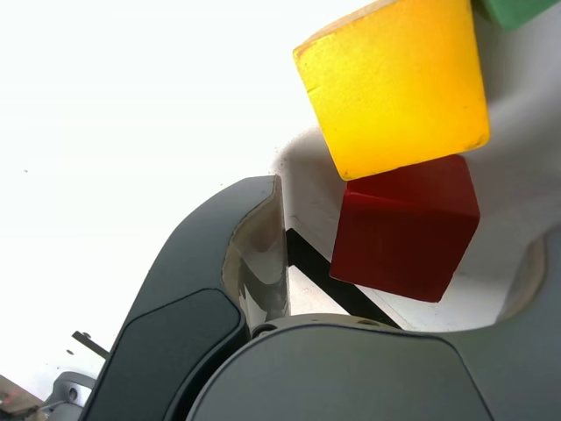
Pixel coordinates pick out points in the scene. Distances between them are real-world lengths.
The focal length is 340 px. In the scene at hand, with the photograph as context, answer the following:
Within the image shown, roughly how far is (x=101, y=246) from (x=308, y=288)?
14.3 cm

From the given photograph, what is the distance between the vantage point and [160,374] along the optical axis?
6.1 centimetres

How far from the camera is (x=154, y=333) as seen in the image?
0.068m

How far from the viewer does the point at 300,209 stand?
0.164 metres

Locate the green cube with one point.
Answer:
(521, 11)

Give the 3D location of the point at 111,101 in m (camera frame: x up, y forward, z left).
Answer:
(0.052, 0.160, 0.078)

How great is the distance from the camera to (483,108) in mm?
81

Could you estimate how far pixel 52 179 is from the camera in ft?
0.674

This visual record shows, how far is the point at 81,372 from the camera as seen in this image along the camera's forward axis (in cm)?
38.7

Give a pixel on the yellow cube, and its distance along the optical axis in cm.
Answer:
[394, 83], 8.3 cm

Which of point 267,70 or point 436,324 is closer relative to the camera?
point 267,70

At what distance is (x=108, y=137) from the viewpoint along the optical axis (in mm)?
173

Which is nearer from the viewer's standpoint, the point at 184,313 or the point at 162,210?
the point at 184,313

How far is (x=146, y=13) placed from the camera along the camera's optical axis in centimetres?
13.1

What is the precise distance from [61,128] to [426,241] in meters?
0.184

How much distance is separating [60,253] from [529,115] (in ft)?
0.951

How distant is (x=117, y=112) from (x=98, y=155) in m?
0.033

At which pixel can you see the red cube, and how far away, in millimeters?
(405,228), 106 millimeters

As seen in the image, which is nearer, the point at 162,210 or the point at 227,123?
the point at 227,123

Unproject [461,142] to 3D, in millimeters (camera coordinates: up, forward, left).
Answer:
(17, 86, -46)
